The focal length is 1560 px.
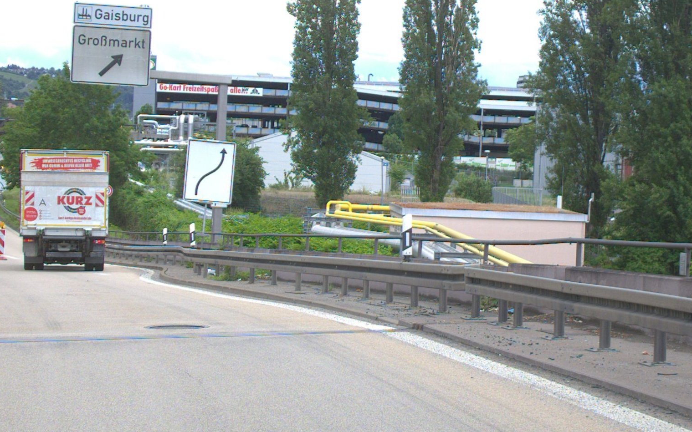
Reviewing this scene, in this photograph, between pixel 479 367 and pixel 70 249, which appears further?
pixel 70 249

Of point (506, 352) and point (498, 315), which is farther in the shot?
point (498, 315)

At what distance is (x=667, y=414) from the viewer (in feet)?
36.7

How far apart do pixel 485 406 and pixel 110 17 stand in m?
44.5

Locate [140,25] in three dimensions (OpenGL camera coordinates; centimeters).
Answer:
(-723, 664, -5473)

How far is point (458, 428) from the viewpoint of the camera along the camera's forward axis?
1058 centimetres

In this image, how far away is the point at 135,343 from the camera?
56.3 ft

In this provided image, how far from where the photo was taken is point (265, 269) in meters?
32.8

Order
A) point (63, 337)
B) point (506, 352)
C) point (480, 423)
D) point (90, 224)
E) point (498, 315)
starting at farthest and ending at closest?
point (90, 224) → point (498, 315) → point (63, 337) → point (506, 352) → point (480, 423)

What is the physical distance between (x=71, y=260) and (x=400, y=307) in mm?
25647

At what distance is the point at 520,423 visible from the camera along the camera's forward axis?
1079cm

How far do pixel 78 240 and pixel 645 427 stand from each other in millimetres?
42220

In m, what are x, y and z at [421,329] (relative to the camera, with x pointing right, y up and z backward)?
(0.90, -1.35, -18.61)

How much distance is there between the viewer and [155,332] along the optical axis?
18564 mm

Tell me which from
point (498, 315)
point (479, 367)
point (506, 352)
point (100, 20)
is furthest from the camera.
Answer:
point (100, 20)

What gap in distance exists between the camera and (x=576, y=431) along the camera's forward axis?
413 inches

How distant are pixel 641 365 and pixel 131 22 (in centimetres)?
4270

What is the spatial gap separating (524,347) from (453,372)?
72.6 inches

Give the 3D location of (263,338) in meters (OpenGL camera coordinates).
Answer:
(-0.94, -1.38, -17.70)

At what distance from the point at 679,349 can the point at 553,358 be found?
5.07ft

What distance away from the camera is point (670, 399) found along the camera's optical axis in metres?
11.6

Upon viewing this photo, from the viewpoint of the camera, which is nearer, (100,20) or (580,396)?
(580,396)

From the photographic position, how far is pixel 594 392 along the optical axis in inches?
493
